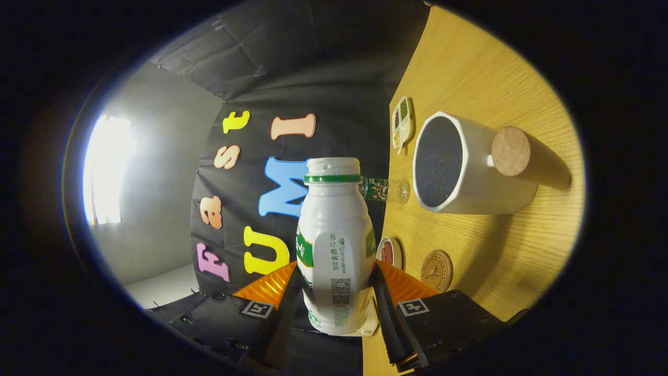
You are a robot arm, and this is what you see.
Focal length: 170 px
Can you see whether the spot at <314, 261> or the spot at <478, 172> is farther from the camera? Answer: the spot at <314, 261>
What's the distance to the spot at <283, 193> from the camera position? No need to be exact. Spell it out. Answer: eighty-four centimetres
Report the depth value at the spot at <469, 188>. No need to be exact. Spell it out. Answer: eight centimetres
